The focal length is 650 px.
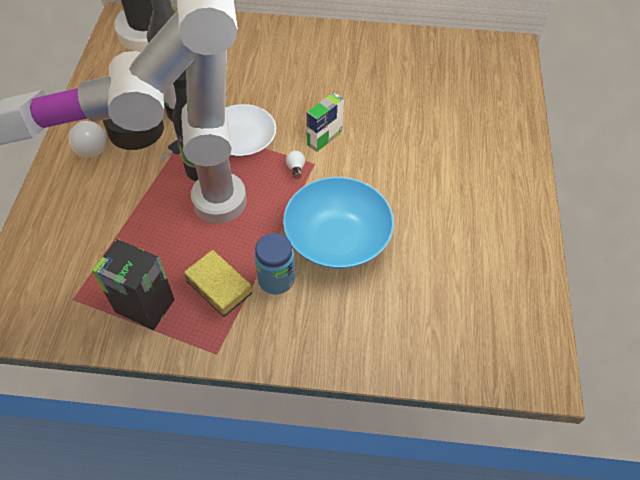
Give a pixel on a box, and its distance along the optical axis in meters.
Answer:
[134,283], 0.913 meters

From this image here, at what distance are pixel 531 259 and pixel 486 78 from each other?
444 millimetres

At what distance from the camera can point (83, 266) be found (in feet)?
3.552

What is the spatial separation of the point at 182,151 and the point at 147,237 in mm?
161

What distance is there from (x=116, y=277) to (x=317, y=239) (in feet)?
1.146

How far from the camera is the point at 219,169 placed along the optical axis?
104.5 centimetres

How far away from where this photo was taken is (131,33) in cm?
135.9

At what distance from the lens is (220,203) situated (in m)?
1.114

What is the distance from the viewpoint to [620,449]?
1.782 meters

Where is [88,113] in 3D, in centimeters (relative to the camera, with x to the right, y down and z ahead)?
(-31.2, -17.0, 87.0)

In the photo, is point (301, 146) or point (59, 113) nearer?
point (59, 113)

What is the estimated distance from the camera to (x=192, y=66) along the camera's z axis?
34.30 inches

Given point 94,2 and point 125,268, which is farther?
point 94,2

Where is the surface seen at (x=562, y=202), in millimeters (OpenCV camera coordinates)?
(846, -131, 2253)

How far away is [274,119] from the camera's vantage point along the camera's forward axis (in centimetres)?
127.4

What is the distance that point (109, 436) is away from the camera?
0.647m

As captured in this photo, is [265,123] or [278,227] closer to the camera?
[278,227]

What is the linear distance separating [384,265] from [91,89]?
53.2 centimetres

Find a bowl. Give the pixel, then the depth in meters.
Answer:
(338, 222), 1.133 meters
